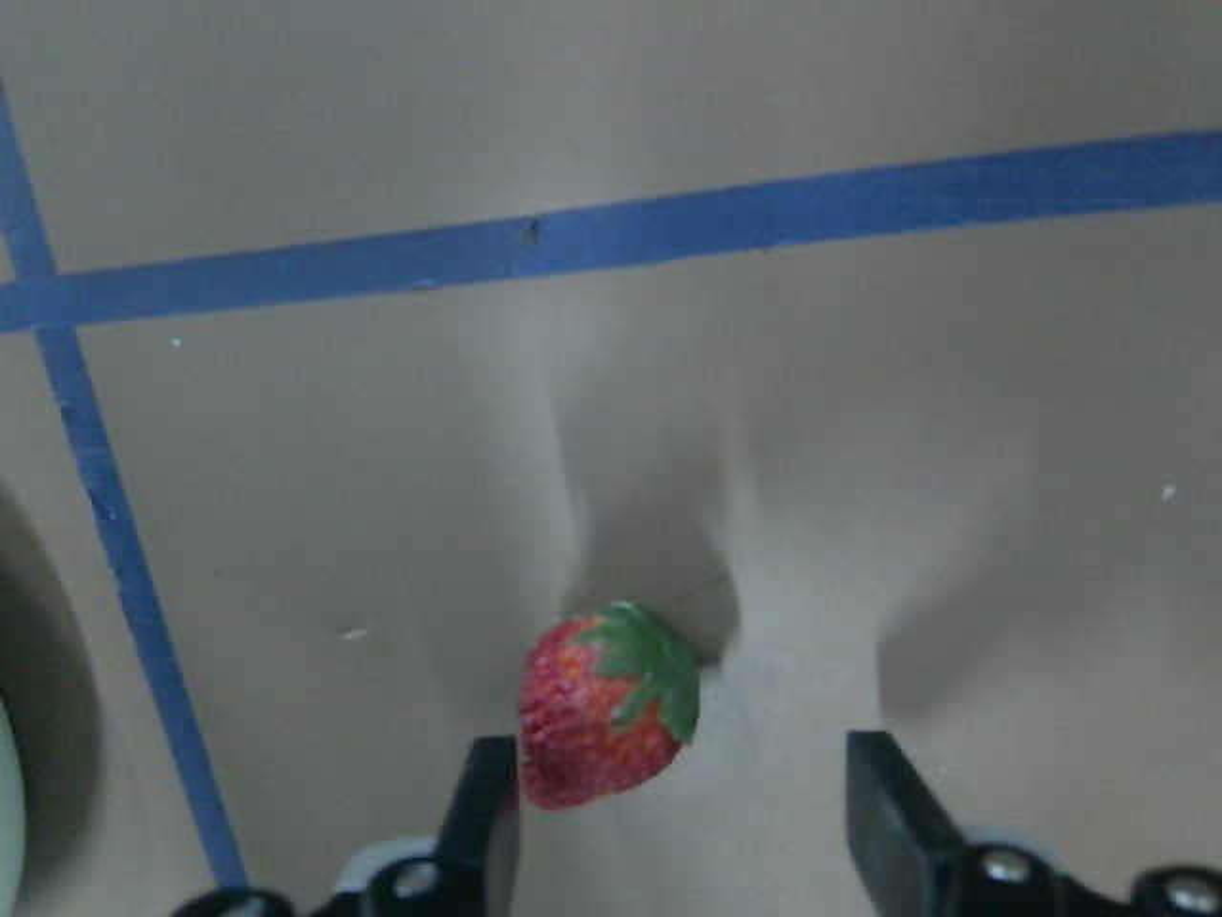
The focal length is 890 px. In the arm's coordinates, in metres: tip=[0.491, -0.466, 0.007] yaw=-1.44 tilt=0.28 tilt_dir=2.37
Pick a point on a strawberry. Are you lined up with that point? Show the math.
Strawberry: pixel (608, 702)
Spot straight below the gripper: (691, 743)
Offset right in the image: about -0.010 m
Offset up in the image: about 0.024 m
Image right, in the arm's axes = (cos(yaw), sin(yaw)) = (cos(-1.44), sin(-1.44)) = (0.130, -0.991)
Image up, in the arm's axes = (-sin(yaw), cos(yaw)) = (0.991, 0.130)
Move = offset right * image right + offset up * image up = -0.010 * (0.130, -0.991) + 0.024 * (0.991, 0.130) = (0.022, 0.013) m
New position = tip + move = (0.491, -0.466) + (0.022, 0.013) = (0.513, -0.453) m
Length of the move = sqrt(0.022^2 + 0.013^2) = 0.026 m
Lined up (within 0.02 m)? 0.026 >= 0.02, so no
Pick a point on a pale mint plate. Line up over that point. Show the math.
Pale mint plate: pixel (10, 772)
Spot straight below the gripper: (691, 743)
Offset right in the image: about -0.144 m
Offset up in the image: about -0.012 m
Image right, in the arm's axes = (cos(yaw), sin(yaw)) = (cos(-1.44), sin(-1.44)) = (0.130, -0.991)
Image up, in the arm's axes = (-sin(yaw), cos(yaw)) = (0.991, 0.130)
Move = offset right * image right + offset up * image up = -0.144 * (0.130, -0.991) + (-0.012) * (0.991, 0.130) = (-0.031, 0.141) m
New position = tip + move = (0.491, -0.466) + (-0.031, 0.141) = (0.460, -0.325) m
Length of the move = sqrt((-0.031)^2 + 0.141^2) = 0.144 m
Lined up to begin with (within 0.02 m)? 0.144 >= 0.02, so no
